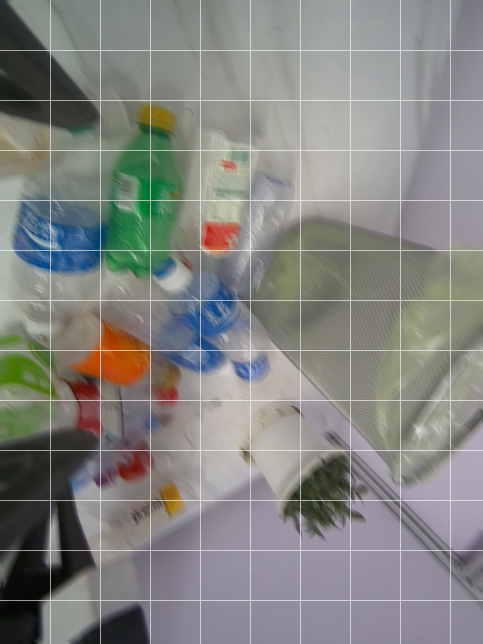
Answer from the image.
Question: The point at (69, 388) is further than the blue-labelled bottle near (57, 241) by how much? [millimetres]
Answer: 132

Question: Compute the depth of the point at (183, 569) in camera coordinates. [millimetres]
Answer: 754

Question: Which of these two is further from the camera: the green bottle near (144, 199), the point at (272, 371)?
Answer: point at (272, 371)

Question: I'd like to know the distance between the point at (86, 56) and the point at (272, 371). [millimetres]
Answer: 538

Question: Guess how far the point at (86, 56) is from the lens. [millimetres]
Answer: 232

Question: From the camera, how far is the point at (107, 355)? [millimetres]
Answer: 333

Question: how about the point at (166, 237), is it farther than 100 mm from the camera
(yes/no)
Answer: yes

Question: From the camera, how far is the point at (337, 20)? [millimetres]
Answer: 308

